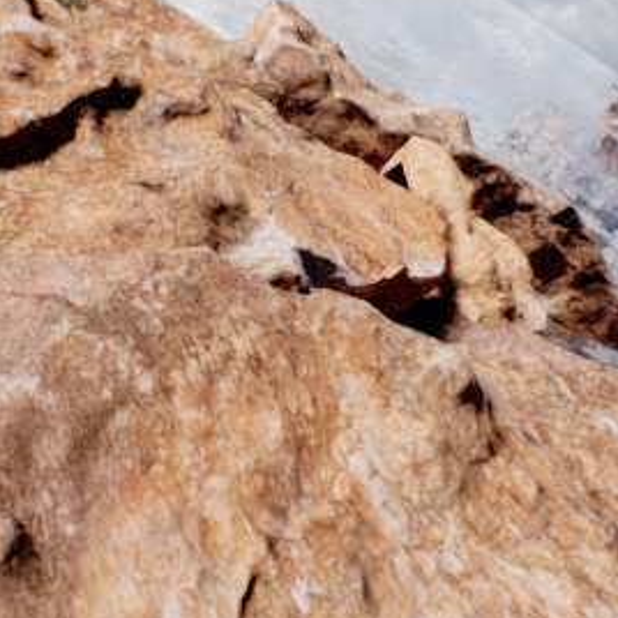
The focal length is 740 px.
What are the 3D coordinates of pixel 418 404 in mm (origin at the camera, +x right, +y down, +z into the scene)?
(4206, 3525, 29326)

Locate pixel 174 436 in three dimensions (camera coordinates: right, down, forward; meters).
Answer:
(-3.81, 3.46, 21.15)

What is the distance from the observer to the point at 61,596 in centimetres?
1656

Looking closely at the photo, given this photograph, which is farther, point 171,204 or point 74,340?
point 171,204

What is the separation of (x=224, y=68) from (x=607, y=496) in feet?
142

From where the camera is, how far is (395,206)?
50.3 m

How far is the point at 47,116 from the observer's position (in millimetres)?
32240

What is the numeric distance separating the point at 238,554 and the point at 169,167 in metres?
20.8

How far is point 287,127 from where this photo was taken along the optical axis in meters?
54.6

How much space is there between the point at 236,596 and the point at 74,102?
79.8 feet

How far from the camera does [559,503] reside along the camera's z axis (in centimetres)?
3113

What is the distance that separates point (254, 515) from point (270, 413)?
399 cm

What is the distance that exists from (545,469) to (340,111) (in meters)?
38.5

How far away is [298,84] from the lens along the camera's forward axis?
61299mm

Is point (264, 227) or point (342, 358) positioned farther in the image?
point (264, 227)

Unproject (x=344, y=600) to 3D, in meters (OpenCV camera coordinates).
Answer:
(0.95, 7.91, 21.53)

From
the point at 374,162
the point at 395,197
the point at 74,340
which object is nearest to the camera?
the point at 74,340

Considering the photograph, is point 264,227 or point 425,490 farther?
point 264,227

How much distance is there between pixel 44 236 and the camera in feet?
91.3

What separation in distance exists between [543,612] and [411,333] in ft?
46.5

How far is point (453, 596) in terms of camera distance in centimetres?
2372

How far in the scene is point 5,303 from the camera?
862 inches

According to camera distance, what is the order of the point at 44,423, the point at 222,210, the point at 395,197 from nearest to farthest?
the point at 44,423 → the point at 222,210 → the point at 395,197
